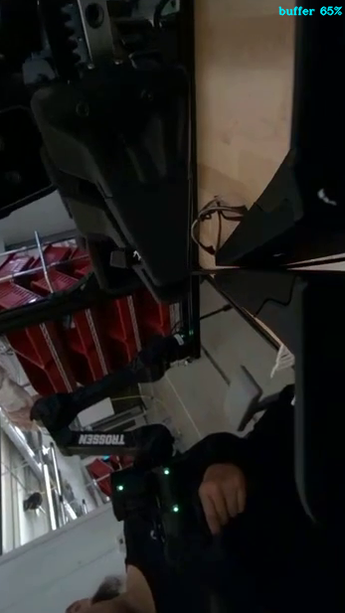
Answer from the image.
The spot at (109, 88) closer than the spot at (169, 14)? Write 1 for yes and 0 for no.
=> 1
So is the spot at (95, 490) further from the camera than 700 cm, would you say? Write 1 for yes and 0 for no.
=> 0
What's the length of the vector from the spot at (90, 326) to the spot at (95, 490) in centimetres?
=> about 258.6 cm
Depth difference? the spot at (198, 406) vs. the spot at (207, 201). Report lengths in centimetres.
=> about 289.8 cm
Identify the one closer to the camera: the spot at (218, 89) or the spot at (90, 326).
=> the spot at (218, 89)
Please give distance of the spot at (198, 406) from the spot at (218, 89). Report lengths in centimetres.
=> about 331.2 cm
